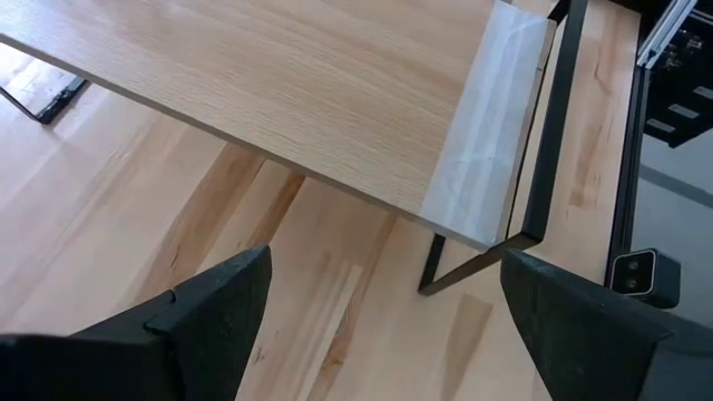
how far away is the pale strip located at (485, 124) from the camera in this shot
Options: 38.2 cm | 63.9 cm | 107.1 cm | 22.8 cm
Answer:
22.8 cm
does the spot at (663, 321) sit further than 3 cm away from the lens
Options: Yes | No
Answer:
Yes
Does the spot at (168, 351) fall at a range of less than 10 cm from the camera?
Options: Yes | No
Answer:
Yes
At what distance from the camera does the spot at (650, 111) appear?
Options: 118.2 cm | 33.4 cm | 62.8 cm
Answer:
62.8 cm
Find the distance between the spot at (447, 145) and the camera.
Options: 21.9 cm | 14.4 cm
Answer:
21.9 cm
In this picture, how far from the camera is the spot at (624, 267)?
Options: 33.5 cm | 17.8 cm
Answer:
33.5 cm
